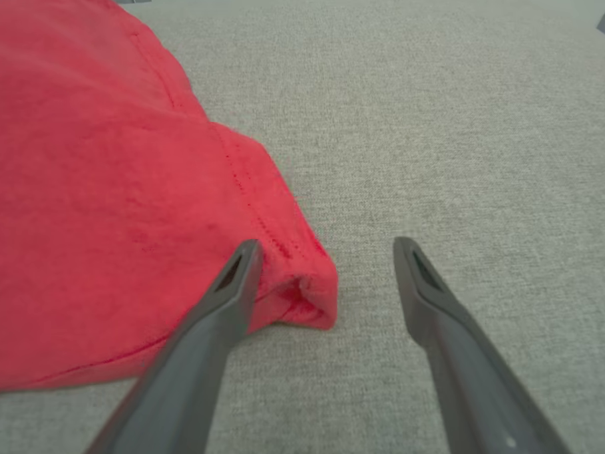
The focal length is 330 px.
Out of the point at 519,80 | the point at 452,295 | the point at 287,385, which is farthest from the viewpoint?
the point at 519,80

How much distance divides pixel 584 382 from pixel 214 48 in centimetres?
26.2

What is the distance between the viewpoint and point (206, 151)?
133mm

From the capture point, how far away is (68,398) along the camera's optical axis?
0.355 feet

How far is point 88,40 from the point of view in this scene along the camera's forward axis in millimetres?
177

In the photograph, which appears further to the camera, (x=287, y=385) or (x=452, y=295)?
(x=287, y=385)

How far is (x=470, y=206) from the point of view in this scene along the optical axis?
13.8cm

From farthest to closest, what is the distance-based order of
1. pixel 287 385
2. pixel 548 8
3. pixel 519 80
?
pixel 548 8
pixel 519 80
pixel 287 385

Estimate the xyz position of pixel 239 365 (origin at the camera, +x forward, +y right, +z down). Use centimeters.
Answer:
(10.7, -2.0, 4.5)

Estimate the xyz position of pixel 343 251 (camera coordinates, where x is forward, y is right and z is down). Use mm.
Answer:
(127, 16, 10)

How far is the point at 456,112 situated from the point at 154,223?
0.525ft

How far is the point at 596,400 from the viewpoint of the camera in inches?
3.78

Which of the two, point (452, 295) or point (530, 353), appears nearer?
point (452, 295)

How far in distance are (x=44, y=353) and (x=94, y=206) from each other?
0.164ft

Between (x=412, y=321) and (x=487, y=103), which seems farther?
(x=487, y=103)

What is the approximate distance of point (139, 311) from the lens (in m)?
0.110

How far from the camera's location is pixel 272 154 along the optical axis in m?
0.158

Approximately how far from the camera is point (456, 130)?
0.166 meters

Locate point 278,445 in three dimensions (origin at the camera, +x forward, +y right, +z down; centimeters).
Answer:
(9.6, -0.7, 6.4)

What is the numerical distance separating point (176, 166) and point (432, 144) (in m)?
0.119

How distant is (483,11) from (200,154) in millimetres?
289

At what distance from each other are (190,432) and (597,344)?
128 mm

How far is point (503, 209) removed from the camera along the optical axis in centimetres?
13.7
